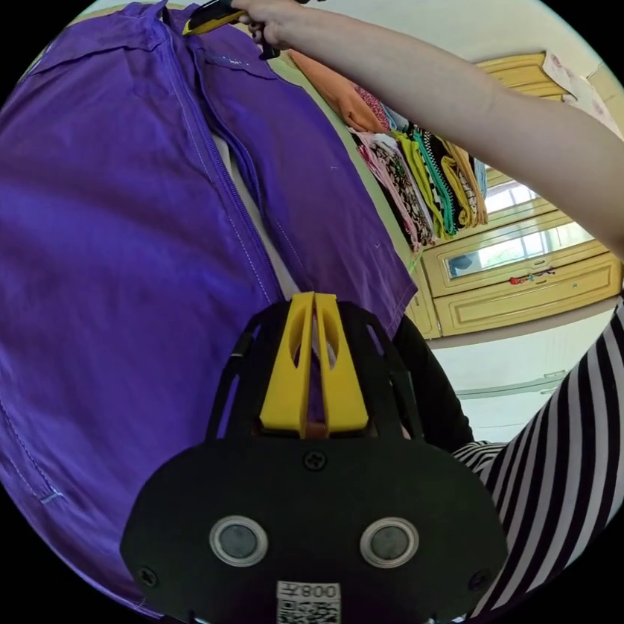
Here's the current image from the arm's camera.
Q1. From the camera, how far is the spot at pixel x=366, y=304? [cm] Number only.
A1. 31.8

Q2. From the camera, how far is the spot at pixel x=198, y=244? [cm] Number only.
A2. 15.0

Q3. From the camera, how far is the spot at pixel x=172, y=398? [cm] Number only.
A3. 12.2

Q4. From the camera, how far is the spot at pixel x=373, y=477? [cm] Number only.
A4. 4.4

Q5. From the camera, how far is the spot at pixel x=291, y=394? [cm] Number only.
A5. 7.3

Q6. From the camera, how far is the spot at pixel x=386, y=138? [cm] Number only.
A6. 57.0

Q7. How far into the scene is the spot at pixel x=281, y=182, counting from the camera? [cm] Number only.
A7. 23.2

